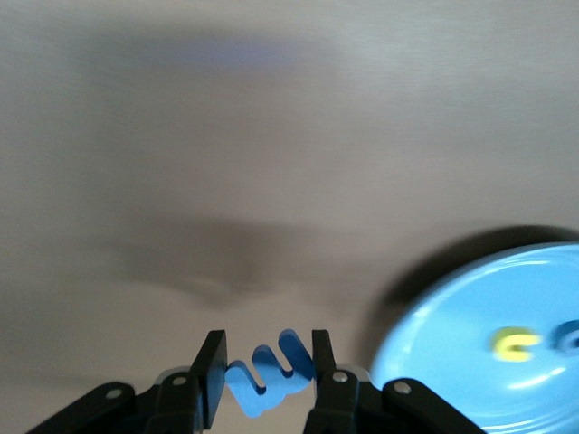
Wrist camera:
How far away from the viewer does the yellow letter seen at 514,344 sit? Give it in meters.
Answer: That's 0.228 m.
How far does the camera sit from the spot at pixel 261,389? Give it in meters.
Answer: Depth: 0.152 m.
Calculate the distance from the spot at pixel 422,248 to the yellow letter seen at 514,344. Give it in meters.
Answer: 0.096 m or so.
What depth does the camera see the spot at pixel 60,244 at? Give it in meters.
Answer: Maybe 0.203 m.
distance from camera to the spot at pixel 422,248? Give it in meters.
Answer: 0.208 m.
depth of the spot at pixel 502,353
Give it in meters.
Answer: Close to 0.230 m.
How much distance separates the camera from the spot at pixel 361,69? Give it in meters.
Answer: The spot at pixel 361,69 sits about 0.168 m away.
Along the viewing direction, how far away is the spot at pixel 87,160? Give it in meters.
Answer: Close to 0.183 m.
